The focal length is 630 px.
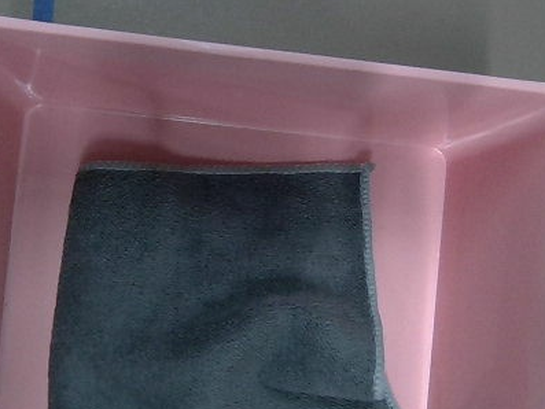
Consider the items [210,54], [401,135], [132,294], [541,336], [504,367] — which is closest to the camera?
[210,54]

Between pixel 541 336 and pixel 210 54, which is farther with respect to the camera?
pixel 541 336

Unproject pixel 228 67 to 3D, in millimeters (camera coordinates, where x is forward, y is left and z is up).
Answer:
(245, 17, 53)

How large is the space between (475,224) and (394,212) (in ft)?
0.143

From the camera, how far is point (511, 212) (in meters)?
0.287

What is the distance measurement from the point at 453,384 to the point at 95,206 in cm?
19.9

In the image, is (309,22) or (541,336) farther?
(309,22)

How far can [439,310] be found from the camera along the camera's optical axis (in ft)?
1.111

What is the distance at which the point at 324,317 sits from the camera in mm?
320

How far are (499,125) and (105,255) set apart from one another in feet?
0.640

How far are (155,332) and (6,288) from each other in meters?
0.079

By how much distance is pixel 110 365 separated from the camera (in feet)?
0.999

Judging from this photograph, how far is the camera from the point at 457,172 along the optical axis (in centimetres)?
33.5

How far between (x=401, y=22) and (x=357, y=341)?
171 millimetres

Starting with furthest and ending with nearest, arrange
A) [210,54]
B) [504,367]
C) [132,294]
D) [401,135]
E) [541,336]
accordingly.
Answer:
1. [401,135]
2. [132,294]
3. [504,367]
4. [541,336]
5. [210,54]

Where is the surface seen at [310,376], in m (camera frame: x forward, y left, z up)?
(0.319, -0.019, -0.087)

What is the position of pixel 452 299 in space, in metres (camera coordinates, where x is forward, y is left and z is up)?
(0.328, -0.091, -0.049)

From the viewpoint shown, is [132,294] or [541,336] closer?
[541,336]

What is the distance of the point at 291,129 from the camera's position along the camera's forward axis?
13.15 inches

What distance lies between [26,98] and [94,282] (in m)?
0.096

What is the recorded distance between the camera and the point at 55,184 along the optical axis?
316 mm

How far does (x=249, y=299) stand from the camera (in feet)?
1.054

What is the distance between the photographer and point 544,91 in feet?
0.816
